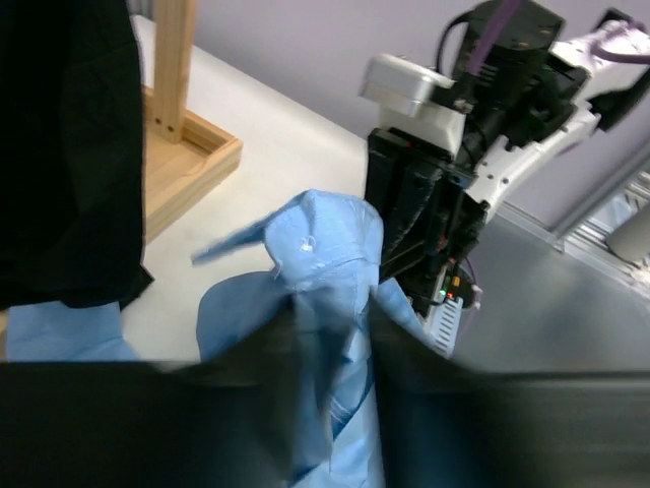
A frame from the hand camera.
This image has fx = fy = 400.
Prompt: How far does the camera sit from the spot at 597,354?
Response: 63.7 cm.

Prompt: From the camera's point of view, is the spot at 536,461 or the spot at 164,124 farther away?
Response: The spot at 164,124.

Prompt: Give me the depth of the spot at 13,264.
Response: 32.2 cm.

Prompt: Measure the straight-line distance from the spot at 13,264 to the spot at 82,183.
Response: 17.8 cm.

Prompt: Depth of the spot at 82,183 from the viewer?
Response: 20.9 cm.

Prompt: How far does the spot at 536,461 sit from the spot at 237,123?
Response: 74.5 cm.

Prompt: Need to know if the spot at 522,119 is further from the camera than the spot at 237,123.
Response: No.

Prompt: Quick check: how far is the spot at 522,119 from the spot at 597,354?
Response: 49.9 cm.

